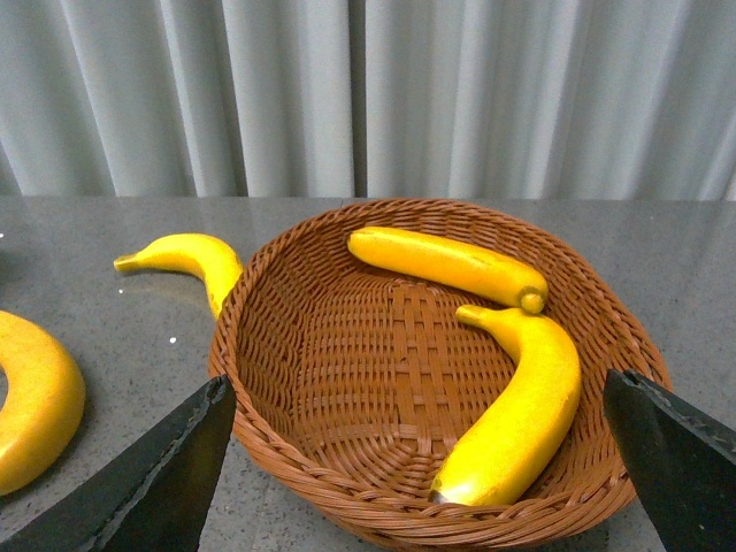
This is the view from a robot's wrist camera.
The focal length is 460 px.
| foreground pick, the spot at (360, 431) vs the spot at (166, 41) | The spot at (360, 431). |
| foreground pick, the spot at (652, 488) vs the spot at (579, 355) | The spot at (652, 488). |
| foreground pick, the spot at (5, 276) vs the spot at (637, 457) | The spot at (637, 457). |
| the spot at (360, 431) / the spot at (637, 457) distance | 194 mm. |
